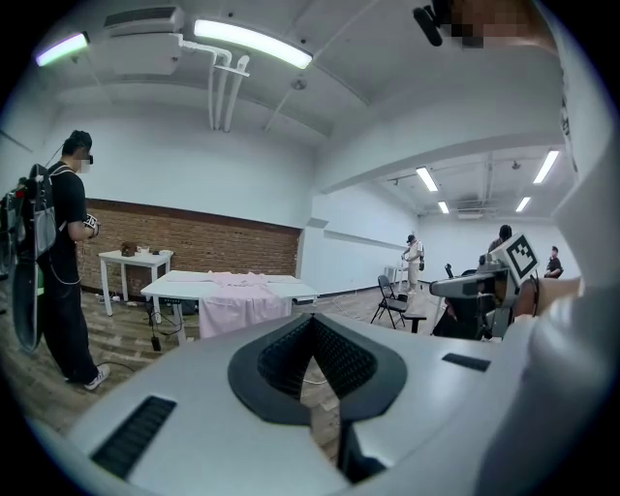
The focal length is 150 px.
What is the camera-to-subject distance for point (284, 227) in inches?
102.38

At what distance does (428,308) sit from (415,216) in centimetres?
430.4

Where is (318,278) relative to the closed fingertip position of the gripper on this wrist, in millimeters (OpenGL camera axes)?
(153, -639, -2686)

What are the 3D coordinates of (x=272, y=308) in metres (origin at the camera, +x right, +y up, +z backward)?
(-0.246, -0.434, -0.903)

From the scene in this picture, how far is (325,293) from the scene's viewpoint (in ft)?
10.530

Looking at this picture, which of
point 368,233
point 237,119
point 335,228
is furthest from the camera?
point 368,233

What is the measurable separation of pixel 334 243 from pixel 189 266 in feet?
9.148

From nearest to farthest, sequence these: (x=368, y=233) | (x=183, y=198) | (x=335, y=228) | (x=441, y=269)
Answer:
1. (x=183, y=198)
2. (x=335, y=228)
3. (x=368, y=233)
4. (x=441, y=269)

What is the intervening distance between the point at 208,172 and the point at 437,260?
23.293 feet

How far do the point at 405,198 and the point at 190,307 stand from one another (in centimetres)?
625.6

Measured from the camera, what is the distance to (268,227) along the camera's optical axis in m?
2.442

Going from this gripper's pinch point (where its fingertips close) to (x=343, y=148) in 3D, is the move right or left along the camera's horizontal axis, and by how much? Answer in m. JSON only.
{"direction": "right", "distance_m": 0.517}

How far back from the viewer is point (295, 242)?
2.746 m

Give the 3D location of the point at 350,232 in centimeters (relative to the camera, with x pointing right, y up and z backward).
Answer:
(94.8, 23.9, -337.1)

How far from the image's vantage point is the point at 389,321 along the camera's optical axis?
2.139m

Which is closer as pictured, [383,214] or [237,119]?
[237,119]

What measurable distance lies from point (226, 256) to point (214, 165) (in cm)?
138.4

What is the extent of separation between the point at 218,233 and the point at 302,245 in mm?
1416

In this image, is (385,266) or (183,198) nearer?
(183,198)

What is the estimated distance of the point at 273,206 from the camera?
2333 millimetres

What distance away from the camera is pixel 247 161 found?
2030mm

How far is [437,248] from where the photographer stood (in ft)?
15.029

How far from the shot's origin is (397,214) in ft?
15.253

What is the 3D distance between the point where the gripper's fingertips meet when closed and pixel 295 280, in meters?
1.367

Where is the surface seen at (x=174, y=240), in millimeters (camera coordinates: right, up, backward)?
(-1926, 33, -1648)

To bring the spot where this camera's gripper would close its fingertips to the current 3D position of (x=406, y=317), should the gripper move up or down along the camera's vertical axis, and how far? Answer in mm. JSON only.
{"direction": "down", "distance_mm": 565}
